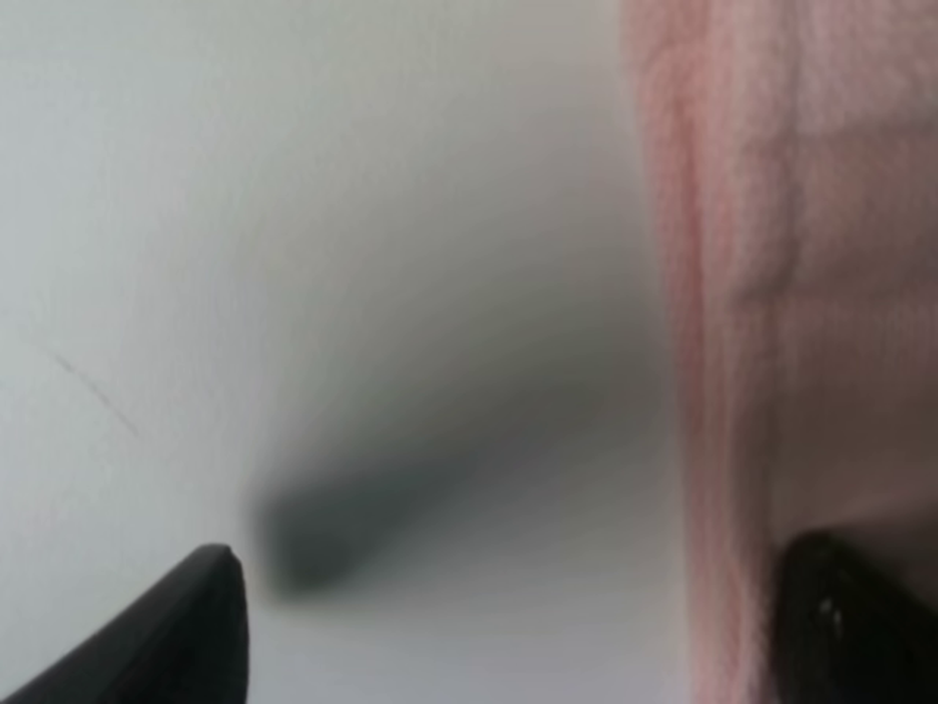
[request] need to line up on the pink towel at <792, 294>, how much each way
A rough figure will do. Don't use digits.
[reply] right by three centimetres, up by four centimetres
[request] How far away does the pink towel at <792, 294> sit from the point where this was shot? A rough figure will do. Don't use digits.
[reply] ten centimetres
